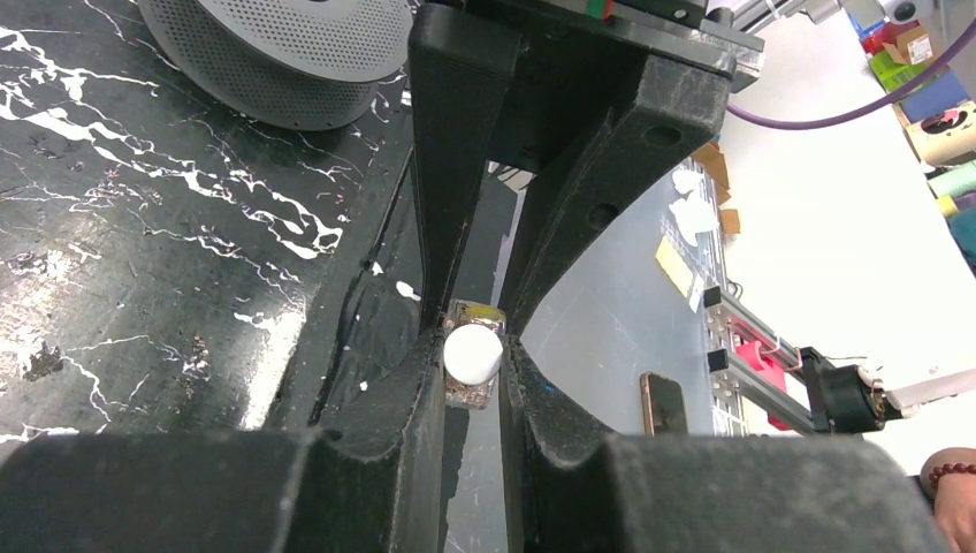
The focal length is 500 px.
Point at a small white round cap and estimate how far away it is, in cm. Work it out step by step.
Location: (472, 345)
Edges: (466, 383), (478, 324)
Size in pixels = √((478 - 466)² + (383 - 324)²) = 60 px
True size ≈ 1.6 cm
Depth = focal length × true size / size in pixels = 500 × 1.6 / 60 = 13.3 cm
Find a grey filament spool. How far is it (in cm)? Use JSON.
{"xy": [296, 100], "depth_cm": 40.5}
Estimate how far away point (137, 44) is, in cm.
34.4
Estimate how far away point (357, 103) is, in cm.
45.0
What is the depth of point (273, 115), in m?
0.390
